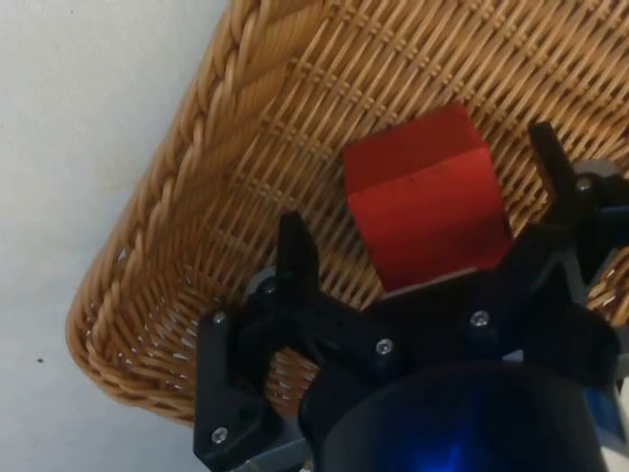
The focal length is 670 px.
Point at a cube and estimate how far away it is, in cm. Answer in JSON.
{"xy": [426, 199], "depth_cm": 22.5}
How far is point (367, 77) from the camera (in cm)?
25.9
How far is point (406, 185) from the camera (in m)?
0.22
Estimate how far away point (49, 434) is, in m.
0.37
